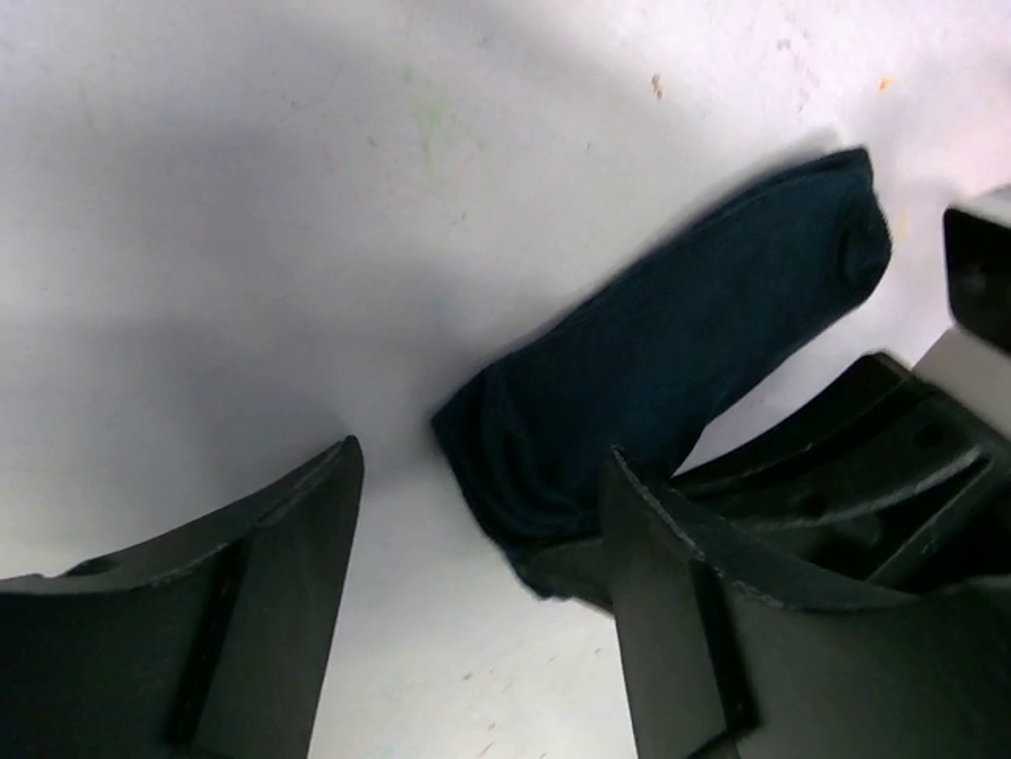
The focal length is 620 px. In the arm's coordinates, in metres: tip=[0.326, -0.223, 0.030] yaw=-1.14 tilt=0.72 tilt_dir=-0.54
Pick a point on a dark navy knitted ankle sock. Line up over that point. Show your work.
Dark navy knitted ankle sock: pixel (664, 372)
Where the gripper would land: (442, 425)
Error right in the image ≈ 0.070 m
Error up in the image ≈ 0.001 m
Image right, in the arm's axes = (cos(yaw), sin(yaw)) = (cos(-1.14), sin(-1.14)) = (0.418, -0.909)
Image up, in the arm's axes = (-sin(yaw), cos(yaw)) = (0.909, 0.418)
Move = error right × image right + error up × image up = 0.070 × (0.418, -0.909) + 0.001 × (0.909, 0.418) = (0.030, -0.063) m
New position = tip + move = (0.326, -0.223) + (0.030, -0.063) = (0.356, -0.286) m
Distance to move = √(0.030² + (-0.063)²) = 0.070 m
Lined up before moving (within 0.02 m)? 0.070 ≥ 0.02, so no
